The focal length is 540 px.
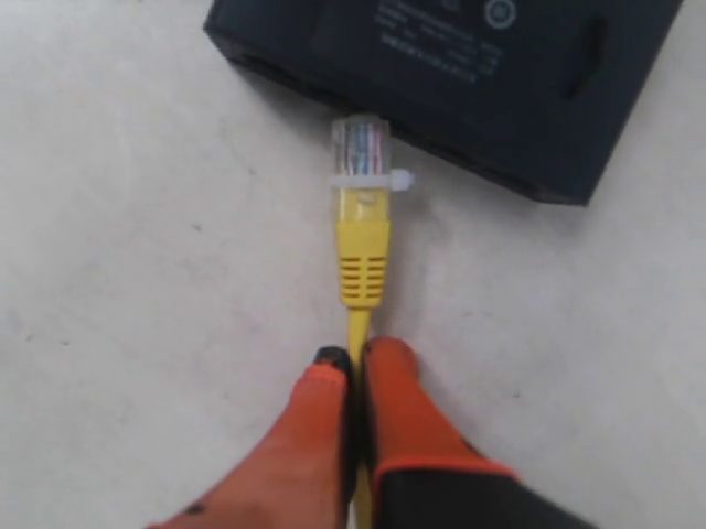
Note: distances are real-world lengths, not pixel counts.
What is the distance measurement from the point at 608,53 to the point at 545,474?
10.2 cm

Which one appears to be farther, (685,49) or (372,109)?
(685,49)

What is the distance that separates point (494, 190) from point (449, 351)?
4.1 cm

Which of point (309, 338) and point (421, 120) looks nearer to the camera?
point (421, 120)

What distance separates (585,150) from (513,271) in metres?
0.037

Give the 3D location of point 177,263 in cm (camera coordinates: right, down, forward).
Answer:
(-4.2, 0.5, 13.0)

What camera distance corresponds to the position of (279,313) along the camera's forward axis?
133 millimetres

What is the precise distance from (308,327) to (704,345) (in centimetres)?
10.1

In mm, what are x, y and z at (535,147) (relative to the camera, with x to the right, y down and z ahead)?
(37, -19, 110)

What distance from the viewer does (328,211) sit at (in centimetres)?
13.1

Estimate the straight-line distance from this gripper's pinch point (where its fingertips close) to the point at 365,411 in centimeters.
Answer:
1.8

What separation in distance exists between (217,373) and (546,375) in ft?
0.269

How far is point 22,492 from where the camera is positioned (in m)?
0.131

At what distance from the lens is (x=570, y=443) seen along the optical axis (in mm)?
140

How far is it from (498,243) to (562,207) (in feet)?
0.059

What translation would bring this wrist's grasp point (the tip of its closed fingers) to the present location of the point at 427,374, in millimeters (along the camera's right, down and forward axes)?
(17, -1, 16)

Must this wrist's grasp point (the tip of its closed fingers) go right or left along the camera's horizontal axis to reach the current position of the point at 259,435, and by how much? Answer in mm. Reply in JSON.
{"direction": "left", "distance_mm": 24}

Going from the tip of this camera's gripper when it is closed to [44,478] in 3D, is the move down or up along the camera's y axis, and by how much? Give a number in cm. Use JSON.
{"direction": "down", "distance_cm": 2.3}

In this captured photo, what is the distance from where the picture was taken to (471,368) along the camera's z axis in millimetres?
137

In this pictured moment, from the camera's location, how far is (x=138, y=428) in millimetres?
132

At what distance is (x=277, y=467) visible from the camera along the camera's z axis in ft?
0.239

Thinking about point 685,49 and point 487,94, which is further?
point 685,49

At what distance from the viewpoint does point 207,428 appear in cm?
13.3

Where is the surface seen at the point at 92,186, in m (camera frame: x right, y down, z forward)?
(-0.060, -0.013, 0.128)

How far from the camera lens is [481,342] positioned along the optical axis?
136mm
